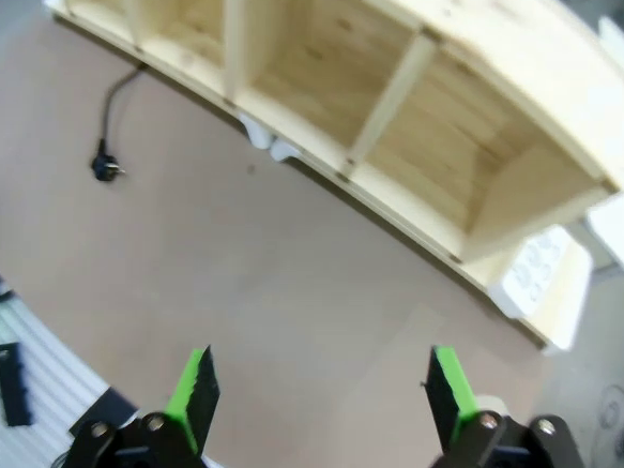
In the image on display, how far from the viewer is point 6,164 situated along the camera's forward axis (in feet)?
1.579

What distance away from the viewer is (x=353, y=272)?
0.541 m

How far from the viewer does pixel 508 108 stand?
47.0 cm

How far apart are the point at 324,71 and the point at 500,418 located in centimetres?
54.7

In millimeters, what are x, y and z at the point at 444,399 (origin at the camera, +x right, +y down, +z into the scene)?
(42, 52, 109)

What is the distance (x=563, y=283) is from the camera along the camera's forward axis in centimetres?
55.2

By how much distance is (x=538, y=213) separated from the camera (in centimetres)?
35.2

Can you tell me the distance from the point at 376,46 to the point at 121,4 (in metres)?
0.435

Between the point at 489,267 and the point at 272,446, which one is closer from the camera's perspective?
the point at 272,446

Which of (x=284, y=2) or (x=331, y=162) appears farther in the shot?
(x=331, y=162)

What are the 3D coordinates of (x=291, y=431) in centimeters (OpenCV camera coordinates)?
(-2.7, 25.6, 45.9)

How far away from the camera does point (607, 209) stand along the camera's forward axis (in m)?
0.722

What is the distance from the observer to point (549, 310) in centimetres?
53.1

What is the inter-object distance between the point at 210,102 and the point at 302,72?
15.4cm

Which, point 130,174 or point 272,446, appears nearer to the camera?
point 272,446

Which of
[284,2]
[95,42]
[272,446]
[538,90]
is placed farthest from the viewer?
[95,42]

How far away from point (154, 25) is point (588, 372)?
2.307 meters

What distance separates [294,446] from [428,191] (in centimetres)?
39.0

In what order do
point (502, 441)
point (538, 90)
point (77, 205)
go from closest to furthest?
point (502, 441)
point (538, 90)
point (77, 205)

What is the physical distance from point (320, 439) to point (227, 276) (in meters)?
0.251

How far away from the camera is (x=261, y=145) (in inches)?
22.25

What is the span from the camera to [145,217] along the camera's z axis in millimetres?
505

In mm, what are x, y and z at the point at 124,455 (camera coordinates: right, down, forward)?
(-50, 58, 82)
